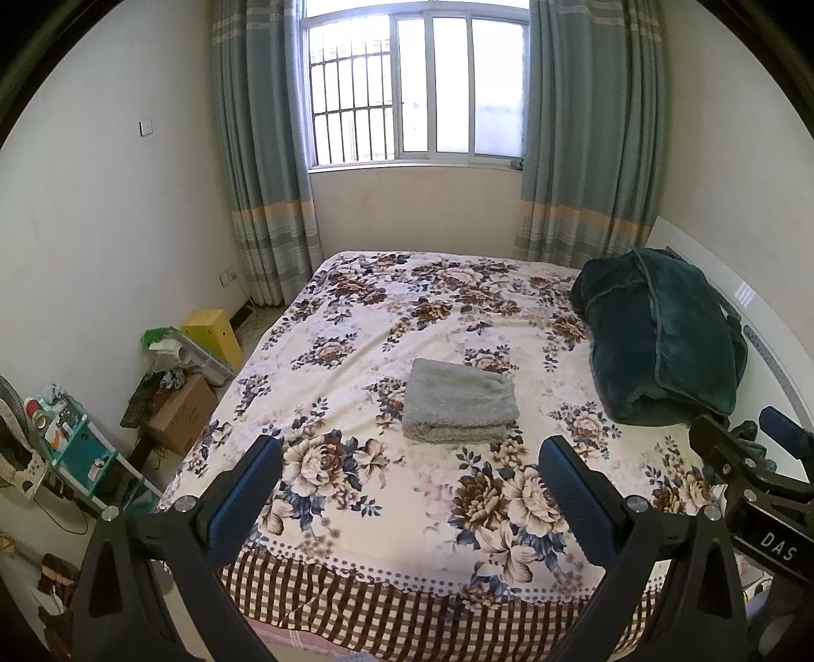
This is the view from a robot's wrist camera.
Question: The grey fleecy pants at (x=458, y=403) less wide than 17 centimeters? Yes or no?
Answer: No

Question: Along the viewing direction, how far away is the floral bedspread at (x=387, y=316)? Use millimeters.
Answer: Depth: 1236 millimeters.

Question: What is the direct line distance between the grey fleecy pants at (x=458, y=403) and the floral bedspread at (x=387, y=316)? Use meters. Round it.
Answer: ~0.54 meters

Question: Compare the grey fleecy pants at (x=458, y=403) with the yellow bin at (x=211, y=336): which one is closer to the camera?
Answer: The grey fleecy pants is closest.

